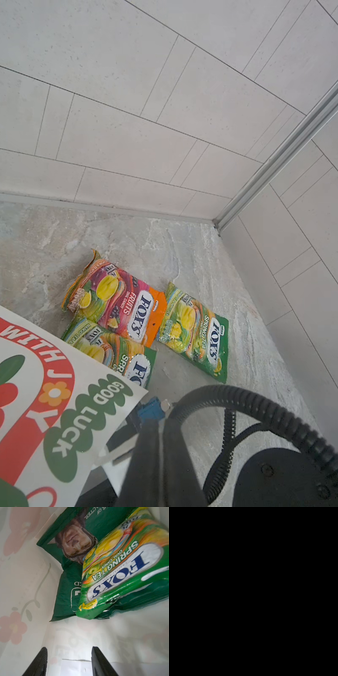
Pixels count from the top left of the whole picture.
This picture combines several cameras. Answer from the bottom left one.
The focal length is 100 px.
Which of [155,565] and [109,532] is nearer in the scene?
[155,565]

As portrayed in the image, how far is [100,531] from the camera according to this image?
0.612ft

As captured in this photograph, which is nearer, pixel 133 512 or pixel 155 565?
pixel 155 565

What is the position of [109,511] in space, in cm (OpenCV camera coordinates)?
(3.8, -11.9, 16.9)

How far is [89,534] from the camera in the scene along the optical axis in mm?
188

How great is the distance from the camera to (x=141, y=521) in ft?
0.488

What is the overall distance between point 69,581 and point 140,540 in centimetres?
13.9

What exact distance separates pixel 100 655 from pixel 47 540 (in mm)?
204

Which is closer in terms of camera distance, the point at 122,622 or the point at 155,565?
the point at 155,565

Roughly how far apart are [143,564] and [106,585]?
0.156ft

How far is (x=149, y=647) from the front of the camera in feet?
0.490

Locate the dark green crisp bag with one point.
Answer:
(67, 588)

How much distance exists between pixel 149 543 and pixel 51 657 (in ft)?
0.949

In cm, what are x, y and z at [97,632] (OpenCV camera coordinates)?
(2.4, 7.6, 19.1)

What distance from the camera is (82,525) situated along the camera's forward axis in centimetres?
17.8

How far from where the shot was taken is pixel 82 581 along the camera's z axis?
184 millimetres

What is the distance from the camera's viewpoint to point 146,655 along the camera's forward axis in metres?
0.148

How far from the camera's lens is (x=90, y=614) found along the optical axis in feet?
0.544
